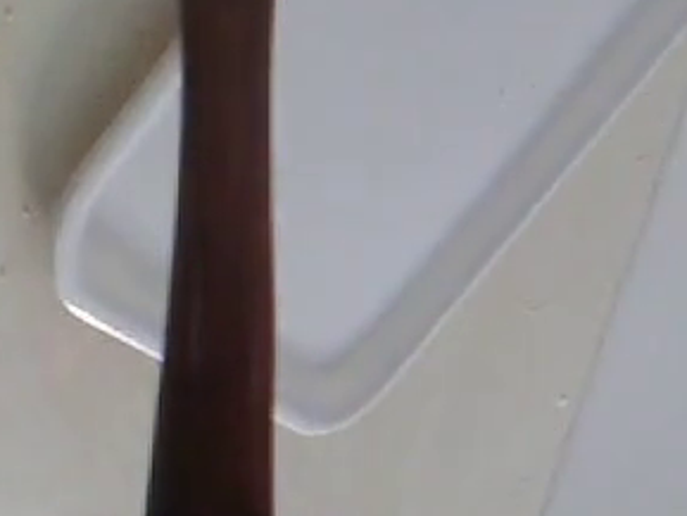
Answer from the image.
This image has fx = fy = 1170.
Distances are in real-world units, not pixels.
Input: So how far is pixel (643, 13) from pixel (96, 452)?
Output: About 23.1cm.
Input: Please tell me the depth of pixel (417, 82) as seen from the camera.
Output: About 33.8cm.
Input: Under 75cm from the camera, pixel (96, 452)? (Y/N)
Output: Y.
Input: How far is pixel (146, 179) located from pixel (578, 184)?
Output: About 22.4cm.
